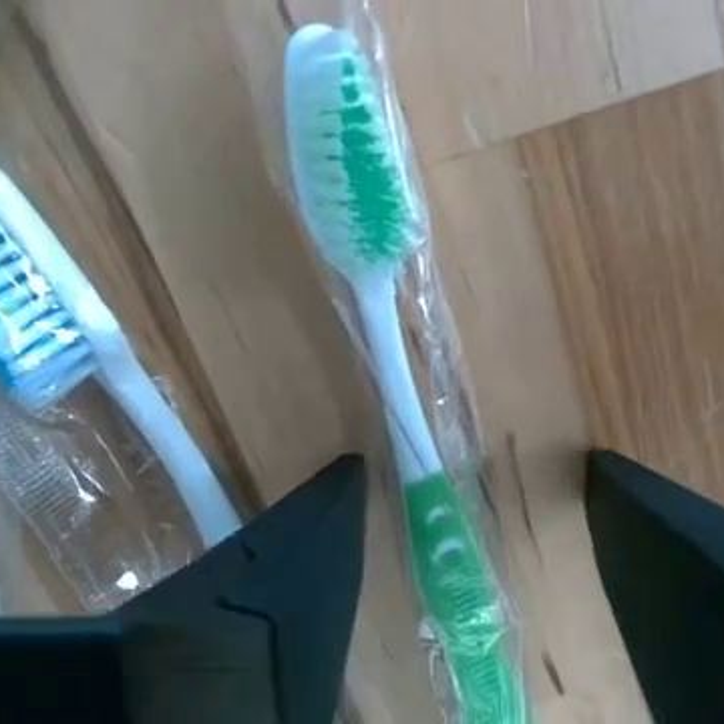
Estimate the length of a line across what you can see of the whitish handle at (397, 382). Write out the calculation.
Actual size ≈ 3.1 cm
Opposite edges: (370, 278), (422, 479)
Size in pixels = √((422 − 370)² + (479 − 278)²) = 208 px
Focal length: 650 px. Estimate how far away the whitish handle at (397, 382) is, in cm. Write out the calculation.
Distance = focal length × actual size / size in pixels = 650 × 3.1 / 208 = 9.7 cm
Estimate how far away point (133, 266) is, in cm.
9.3
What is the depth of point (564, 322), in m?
0.10
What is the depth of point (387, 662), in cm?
11.7
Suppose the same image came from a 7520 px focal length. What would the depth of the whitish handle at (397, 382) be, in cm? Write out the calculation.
Distance = focal length × actual size / size in pixels = 7520 × 3.1 / 208 = 112.1 cm
